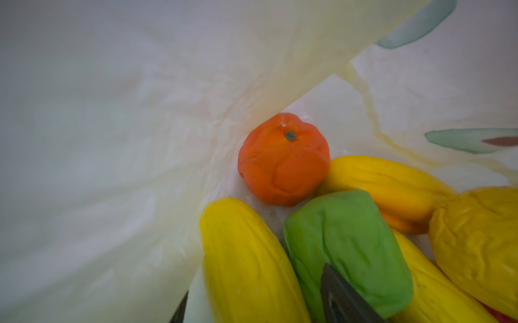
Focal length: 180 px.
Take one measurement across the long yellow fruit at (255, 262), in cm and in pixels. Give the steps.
Actual span ~ 4.8 cm
Edge pixels: (204, 275), (286, 255)
Span in pixels = sqrt((286 - 204)**2 + (275 - 255)**2) = 84 px
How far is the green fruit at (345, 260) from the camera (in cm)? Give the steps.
Actual span ~ 5.8 cm
Edge pixels: (297, 278), (396, 241)
Span in pixels = sqrt((396 - 297)**2 + (278 - 241)**2) = 106 px
Distance from the camera = focal length * actual span / span in pixels = 180 * 5.8 / 106 = 9.8 cm
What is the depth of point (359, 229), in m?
0.102
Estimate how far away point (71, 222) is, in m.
0.149
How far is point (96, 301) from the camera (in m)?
0.127
